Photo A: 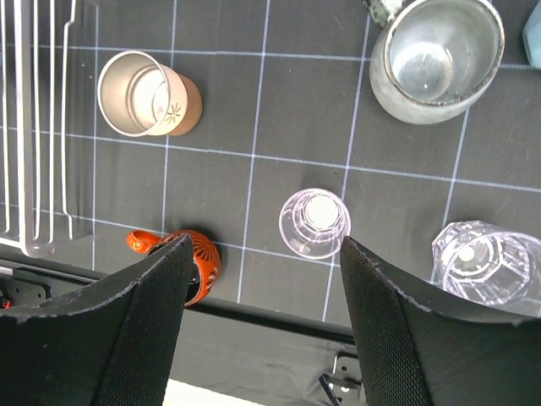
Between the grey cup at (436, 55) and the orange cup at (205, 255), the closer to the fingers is the orange cup.
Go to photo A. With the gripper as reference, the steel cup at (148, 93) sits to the left.
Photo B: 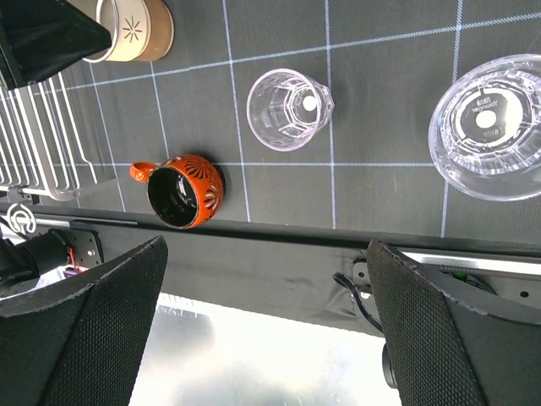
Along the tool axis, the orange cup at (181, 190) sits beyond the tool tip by 7.4 in.
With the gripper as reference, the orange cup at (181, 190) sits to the left.
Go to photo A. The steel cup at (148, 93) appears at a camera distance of 14.5 in.
